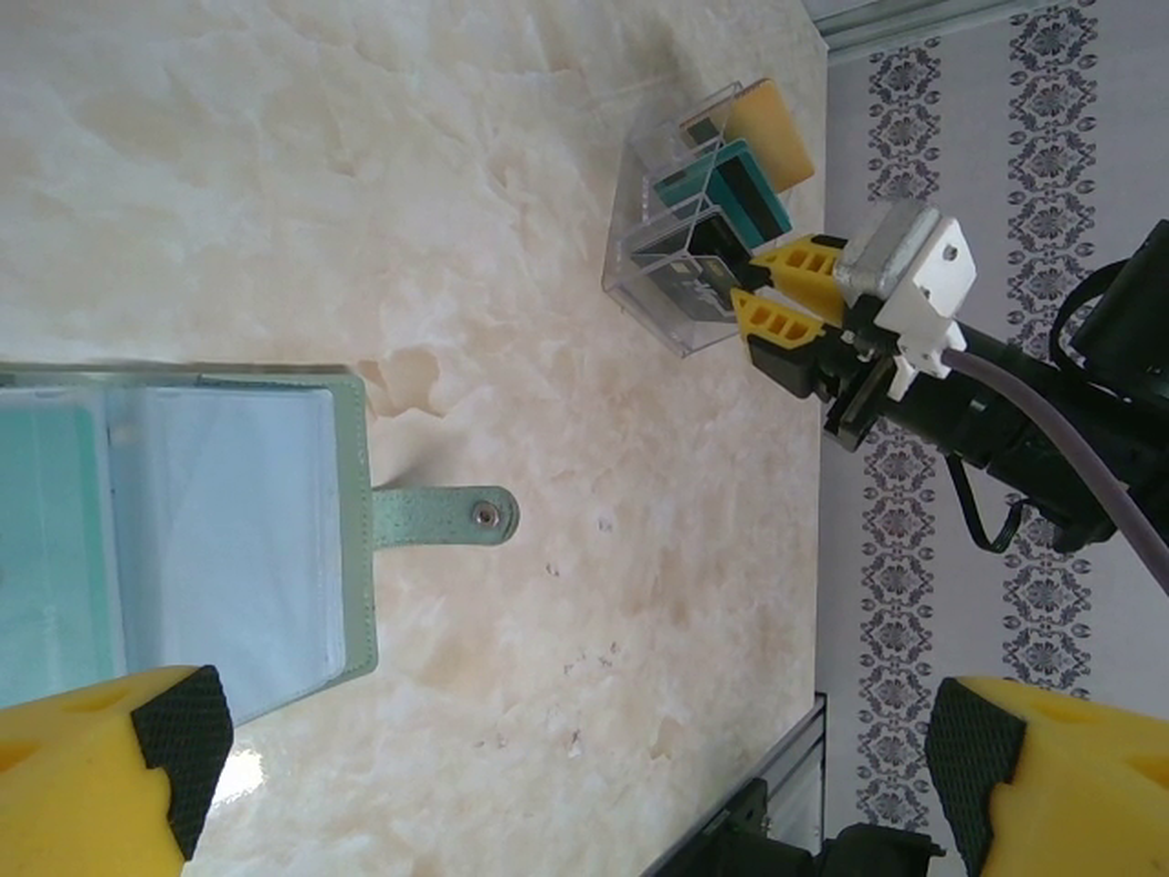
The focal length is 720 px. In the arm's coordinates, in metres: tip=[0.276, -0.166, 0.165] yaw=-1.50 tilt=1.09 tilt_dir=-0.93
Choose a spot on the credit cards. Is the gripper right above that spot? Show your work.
Credit cards: pixel (740, 165)
Going straight down, the gripper lands at: (68, 598)
Gap right in the image ≈ 0.290 m
Gap up in the image ≈ 0.199 m
Image right, in the arm's axes = (cos(yaw), sin(yaw)) = (cos(-1.50), sin(-1.50)) = (0.071, -0.997)
Image up, in the arm's axes = (-sin(yaw), cos(yaw)) = (0.997, 0.071)
Move = gap right × image right + gap up × image up = 0.290 × (0.071, -0.997) + 0.199 × (0.997, 0.071) = (0.219, -0.275) m
New position = tip + move = (0.276, -0.166) + (0.219, -0.275) = (0.495, -0.441) m
Distance to move = √(0.219² + (-0.275)²) = 0.352 m
Lined up (within 0.02 m)? 0.352 ≥ 0.02, so no
